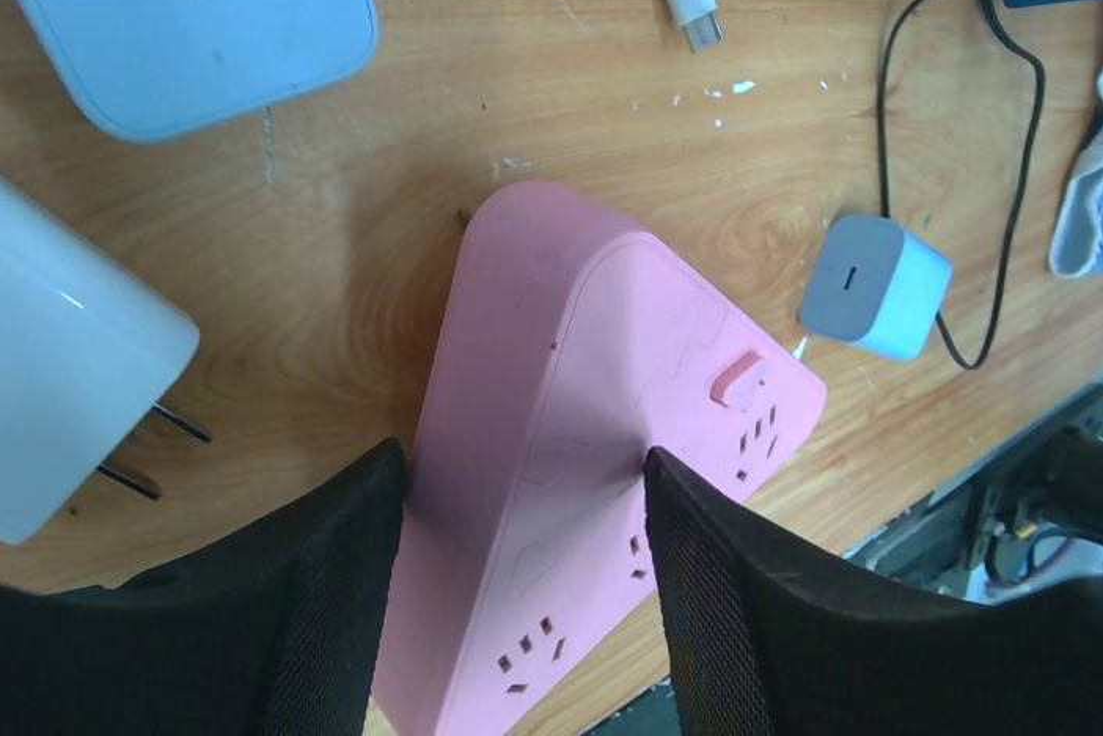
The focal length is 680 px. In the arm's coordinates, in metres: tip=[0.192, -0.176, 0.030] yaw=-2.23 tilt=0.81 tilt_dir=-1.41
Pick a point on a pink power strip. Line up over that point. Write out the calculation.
Pink power strip: pixel (604, 359)
Where the gripper would land: (522, 449)
Error right in the picture: about 0.001 m
Error up in the picture: about 0.026 m
Picture right, in the arm's axes = (cos(yaw), sin(yaw)) = (cos(-2.23), sin(-2.23)) = (-0.612, -0.790)
Picture up, in the arm's axes = (-sin(yaw), cos(yaw)) = (0.790, -0.612)
Move = error right * picture right + error up * picture up = 0.001 * (-0.612, -0.790) + 0.026 * (0.790, -0.612) = (0.020, -0.017) m
Goal = tip + move = (0.192, -0.176) + (0.020, -0.017) = (0.212, -0.193) m
Length of the move = sqrt(0.020^2 + (-0.017)^2) = 0.026 m
Lined up already (within 0.02 m)? 0.026 >= 0.02, so no
